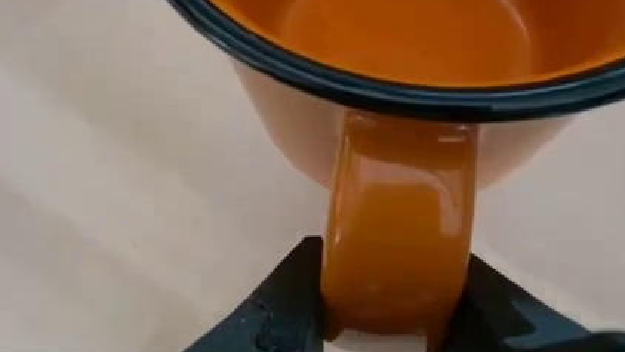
Query: Tell me the distance from the viewpoint to the surface at (413,52). Use m. Roughly is fine. Tell me briefly.
Result: From the viewpoint of this photo, the surface at (413,52) is 0.13 meters away.
Query: what is distance of the surface at (131,237) to the camera
Use m. Roughly is fine. Tell me briefly.
Result: In this image, the depth of the surface at (131,237) is roughly 0.22 meters.
Query: Quick one: depth of the surface at (616,28), in m? Roughly is fine. Tell me briefly.
Result: From where the picture was taken, the surface at (616,28) is about 0.09 meters away.
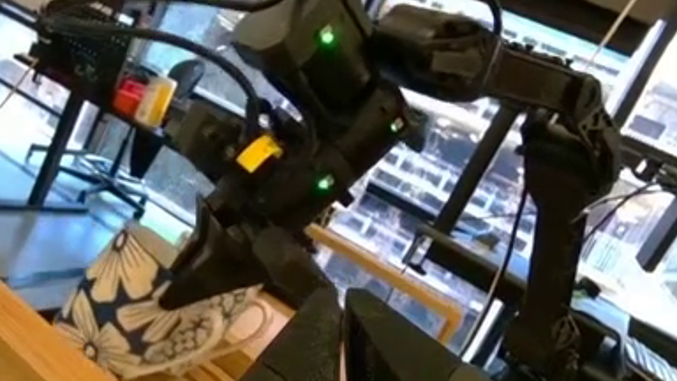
Query: Tell me the distance from the viewpoint to the surface at (134,87). Use m. Roughly is fine. Tell me briefly.
Result: From the viewpoint of this photo, the surface at (134,87) is 2.27 meters away.
Query: what is distance of the surface at (30,311) to the camera
Use m. Roughly is fine. Tell me briefly.
Result: In this image, the depth of the surface at (30,311) is roughly 0.16 meters.
Query: Quick one: depth of the surface at (106,332), in m? Roughly is fine. Tell me briefly.
Result: From where the picture was taken, the surface at (106,332) is about 0.36 meters away.
